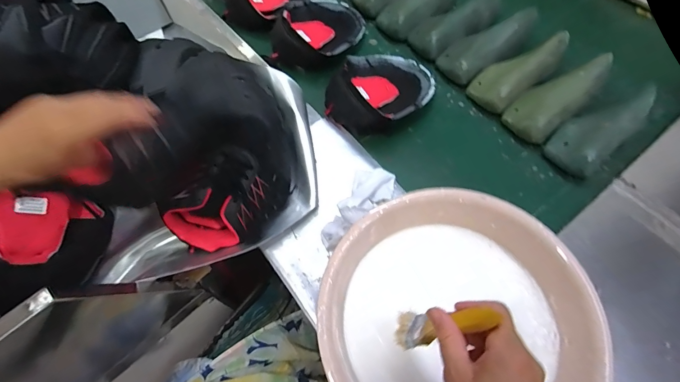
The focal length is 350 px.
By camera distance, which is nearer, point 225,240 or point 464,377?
point 464,377

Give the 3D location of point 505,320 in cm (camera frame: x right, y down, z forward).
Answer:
(13.4, 10.4, 28.3)

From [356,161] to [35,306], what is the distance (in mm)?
477

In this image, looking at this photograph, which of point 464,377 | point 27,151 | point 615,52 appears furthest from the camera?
point 615,52

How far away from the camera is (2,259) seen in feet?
1.558

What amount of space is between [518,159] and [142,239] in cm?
67.5

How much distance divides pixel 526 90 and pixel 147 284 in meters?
0.753

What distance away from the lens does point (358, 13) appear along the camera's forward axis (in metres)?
0.865

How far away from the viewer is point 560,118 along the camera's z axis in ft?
2.137

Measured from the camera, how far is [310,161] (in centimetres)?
61.3

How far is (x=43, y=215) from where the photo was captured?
51.6 centimetres

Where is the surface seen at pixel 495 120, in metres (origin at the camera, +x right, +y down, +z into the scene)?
(0.322, -0.147, 0.725)

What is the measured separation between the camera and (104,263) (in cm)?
53.3

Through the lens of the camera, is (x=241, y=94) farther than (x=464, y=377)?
Yes

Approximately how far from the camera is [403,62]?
772 millimetres

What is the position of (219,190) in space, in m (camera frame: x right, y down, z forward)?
(-0.173, -0.001, 0.505)

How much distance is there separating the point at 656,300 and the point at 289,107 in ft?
2.073

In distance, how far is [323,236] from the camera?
55.7 centimetres

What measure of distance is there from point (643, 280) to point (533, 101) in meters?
0.357

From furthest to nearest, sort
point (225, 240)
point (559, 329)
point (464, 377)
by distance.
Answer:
point (225, 240), point (559, 329), point (464, 377)

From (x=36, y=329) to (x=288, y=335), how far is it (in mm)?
359

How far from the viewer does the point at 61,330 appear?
50.5cm

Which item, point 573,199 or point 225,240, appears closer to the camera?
point 225,240
